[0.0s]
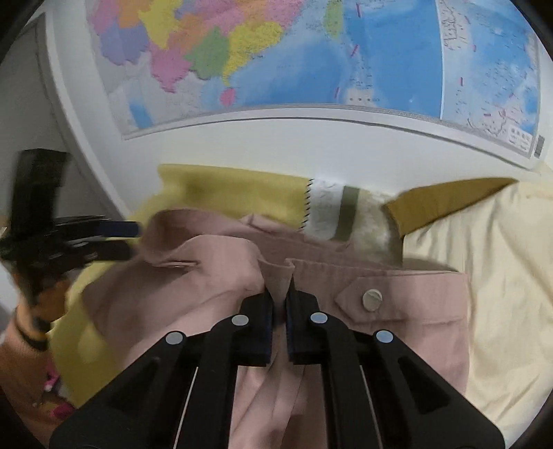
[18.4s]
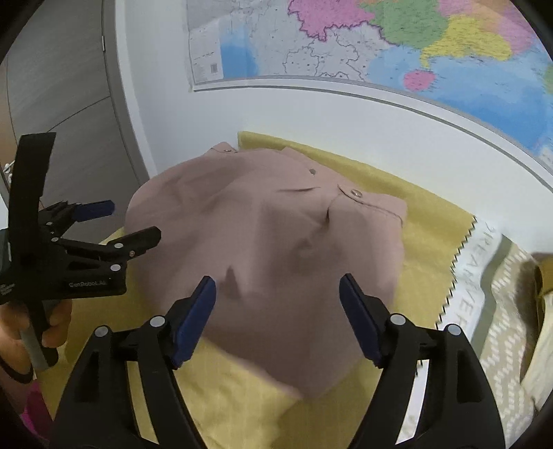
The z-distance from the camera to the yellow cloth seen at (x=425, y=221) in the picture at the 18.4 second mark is nine inches.
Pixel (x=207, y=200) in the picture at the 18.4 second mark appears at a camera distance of nine inches.
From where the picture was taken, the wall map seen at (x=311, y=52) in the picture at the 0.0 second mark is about seven inches away.
